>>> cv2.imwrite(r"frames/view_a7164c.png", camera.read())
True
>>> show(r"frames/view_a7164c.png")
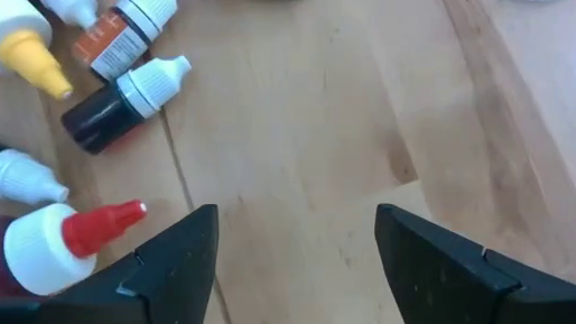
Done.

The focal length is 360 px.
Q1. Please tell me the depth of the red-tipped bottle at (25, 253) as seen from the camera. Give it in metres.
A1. 0.107

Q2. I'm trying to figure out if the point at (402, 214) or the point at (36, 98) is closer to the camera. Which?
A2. point at (402, 214)

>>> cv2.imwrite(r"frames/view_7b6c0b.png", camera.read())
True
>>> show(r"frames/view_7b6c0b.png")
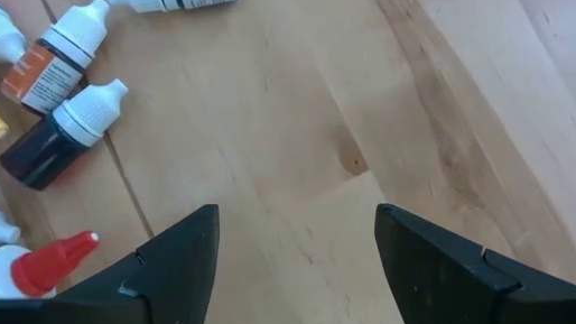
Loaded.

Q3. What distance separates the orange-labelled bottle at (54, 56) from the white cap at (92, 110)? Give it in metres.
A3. 0.023

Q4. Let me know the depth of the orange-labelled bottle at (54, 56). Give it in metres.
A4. 0.123

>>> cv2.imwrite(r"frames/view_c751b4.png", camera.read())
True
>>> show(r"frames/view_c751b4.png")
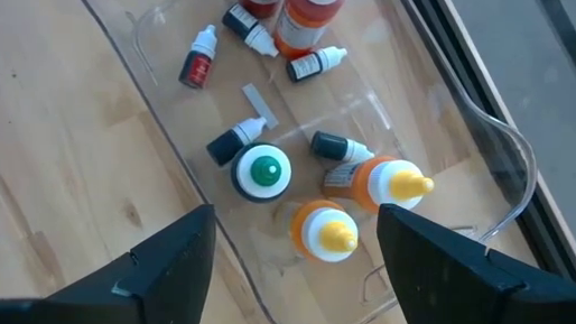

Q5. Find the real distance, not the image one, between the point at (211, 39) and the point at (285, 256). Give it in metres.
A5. 0.173

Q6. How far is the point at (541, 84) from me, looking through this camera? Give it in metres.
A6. 1.353

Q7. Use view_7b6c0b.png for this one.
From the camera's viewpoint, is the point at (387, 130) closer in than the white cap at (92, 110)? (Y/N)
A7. N

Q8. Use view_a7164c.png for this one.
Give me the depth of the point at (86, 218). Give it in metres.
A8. 0.117

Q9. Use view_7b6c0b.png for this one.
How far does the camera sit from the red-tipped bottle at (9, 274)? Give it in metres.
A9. 0.109

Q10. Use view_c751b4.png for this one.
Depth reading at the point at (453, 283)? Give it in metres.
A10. 0.073

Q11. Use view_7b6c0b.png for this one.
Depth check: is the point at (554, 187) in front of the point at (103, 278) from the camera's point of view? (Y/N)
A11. N

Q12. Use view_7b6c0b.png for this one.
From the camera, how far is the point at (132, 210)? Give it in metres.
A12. 0.138

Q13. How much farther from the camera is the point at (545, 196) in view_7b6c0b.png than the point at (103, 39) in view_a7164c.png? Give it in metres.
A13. 0.025

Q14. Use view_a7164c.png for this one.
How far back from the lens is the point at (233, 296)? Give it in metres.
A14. 0.138

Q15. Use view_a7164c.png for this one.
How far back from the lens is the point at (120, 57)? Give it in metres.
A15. 0.129

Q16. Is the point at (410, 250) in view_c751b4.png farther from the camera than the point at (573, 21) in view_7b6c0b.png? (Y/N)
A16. N

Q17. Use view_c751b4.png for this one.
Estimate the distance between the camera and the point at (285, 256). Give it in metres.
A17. 0.283

